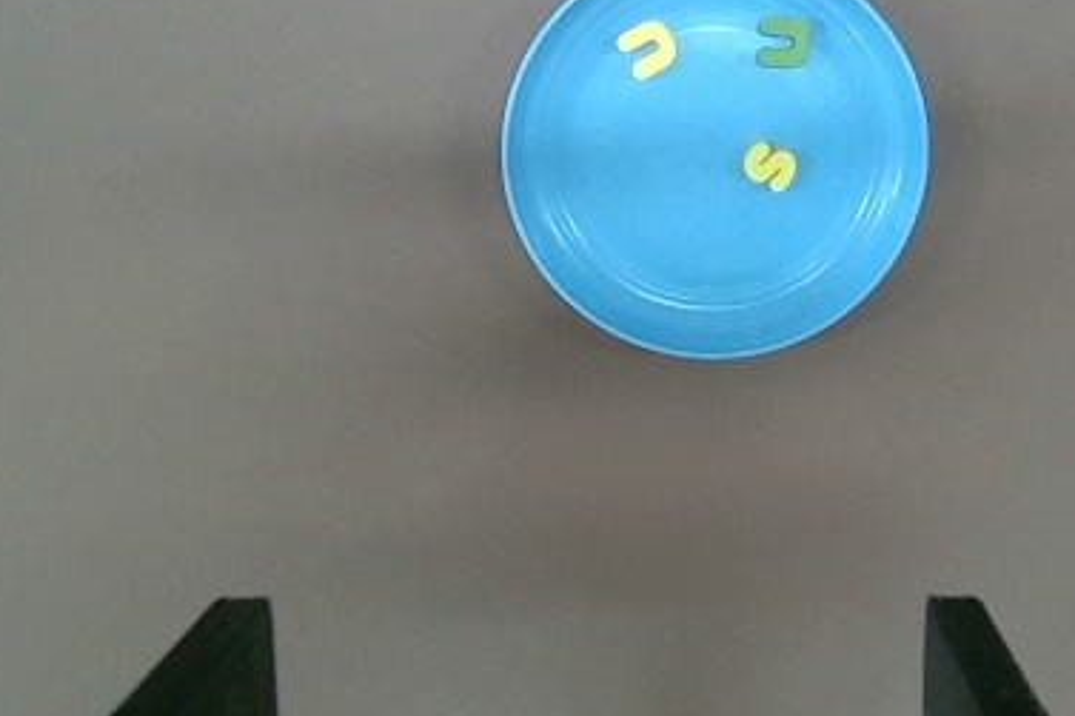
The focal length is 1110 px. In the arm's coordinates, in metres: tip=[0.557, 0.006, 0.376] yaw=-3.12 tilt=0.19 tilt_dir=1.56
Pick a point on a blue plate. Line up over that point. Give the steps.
Blue plate: pixel (637, 243)
Where the gripper would land: (655, 117)
Offset right in the image ≈ -0.010 m
Offset up in the image ≈ -0.062 m
Image right, in the arm's axes = (cos(yaw), sin(yaw)) = (cos(-3.12), sin(-3.12)) = (-1.000, -0.022)
Image up, in the arm's axes = (-sin(yaw), cos(yaw)) = (0.022, -1.000)
Move = offset right × image right + offset up × image up = -0.010 × (-1.000, -0.022) + (-0.062) × (0.022, -1.000) = (0.009, 0.062) m
Goal = tip + move = (0.557, 0.006) + (0.009, 0.062) = (0.566, 0.068) m
Length of the move = √(0.009² + 0.062²) = 0.063 m
Lined up already (within 0.02 m)? 0.063 ≥ 0.02, so no
